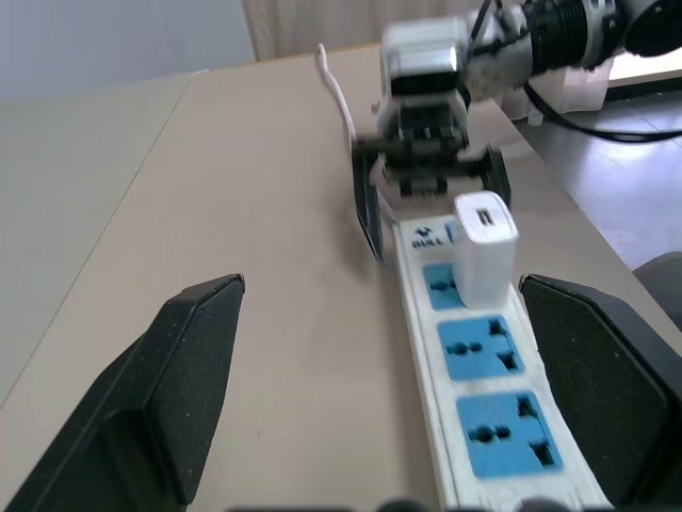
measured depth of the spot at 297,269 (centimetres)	31.1
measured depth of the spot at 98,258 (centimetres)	35.6
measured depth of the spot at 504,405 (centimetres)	18.3
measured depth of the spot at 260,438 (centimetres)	22.1
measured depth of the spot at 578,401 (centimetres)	8.0
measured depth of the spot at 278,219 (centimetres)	35.8
